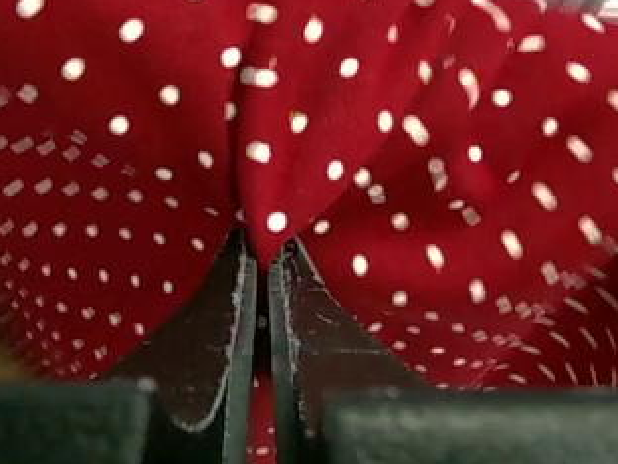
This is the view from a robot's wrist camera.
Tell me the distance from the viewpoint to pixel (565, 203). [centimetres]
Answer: 18.3
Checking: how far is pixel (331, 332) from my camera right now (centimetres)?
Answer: 9.9
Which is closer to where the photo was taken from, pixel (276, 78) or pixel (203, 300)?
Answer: pixel (203, 300)
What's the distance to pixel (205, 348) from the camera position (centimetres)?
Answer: 9.3
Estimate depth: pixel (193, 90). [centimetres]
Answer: 14.8
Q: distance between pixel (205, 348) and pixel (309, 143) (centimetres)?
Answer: 6.6
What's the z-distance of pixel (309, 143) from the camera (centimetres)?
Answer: 15.0
